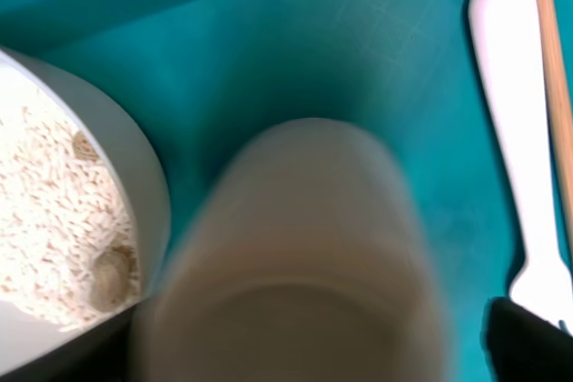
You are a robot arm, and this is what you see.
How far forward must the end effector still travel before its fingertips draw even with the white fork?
About 0.058 m.

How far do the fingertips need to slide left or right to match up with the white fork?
0.056 m to the right, more or less.

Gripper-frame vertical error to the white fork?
Looks like 0.070 m up.

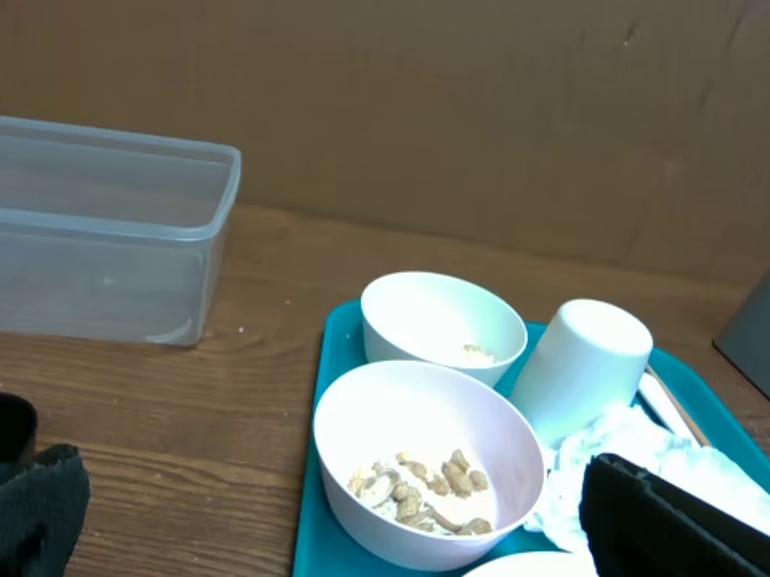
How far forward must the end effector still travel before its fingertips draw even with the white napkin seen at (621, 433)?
About 0.166 m.

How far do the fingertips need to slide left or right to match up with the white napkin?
0.168 m to the right, more or less.

